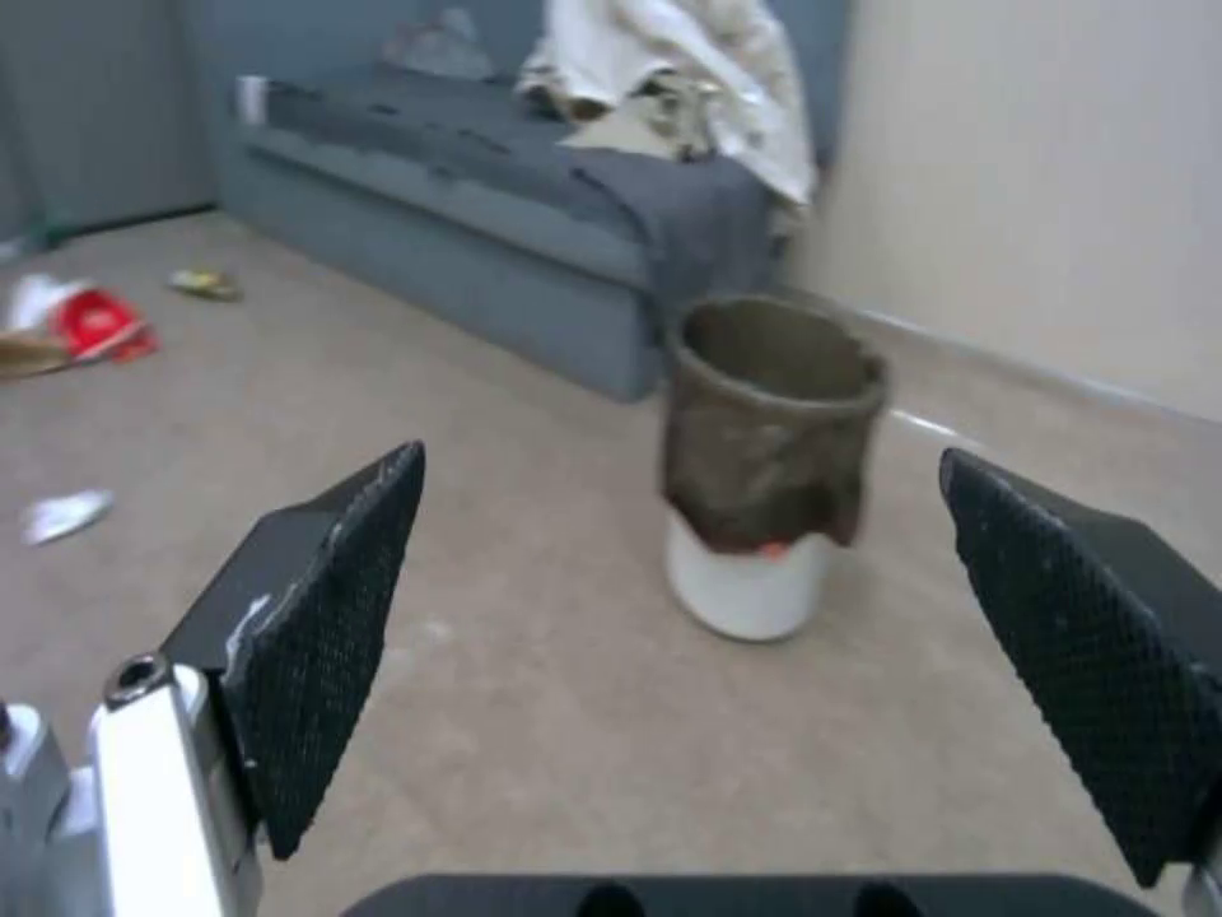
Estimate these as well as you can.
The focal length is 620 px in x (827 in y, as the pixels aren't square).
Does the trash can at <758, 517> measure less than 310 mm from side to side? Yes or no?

Yes

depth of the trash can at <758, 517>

25.4 in

